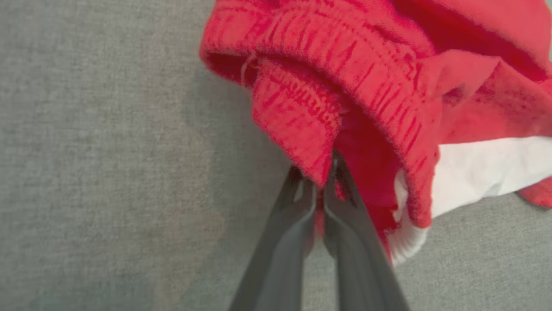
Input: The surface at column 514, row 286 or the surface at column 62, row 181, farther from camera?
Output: surface at column 514, row 286
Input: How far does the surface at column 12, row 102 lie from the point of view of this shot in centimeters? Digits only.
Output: 12
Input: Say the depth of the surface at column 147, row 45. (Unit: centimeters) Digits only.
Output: 15
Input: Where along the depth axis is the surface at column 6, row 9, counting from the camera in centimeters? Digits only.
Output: 13
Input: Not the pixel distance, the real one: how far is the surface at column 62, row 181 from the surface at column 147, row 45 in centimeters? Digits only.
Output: 7
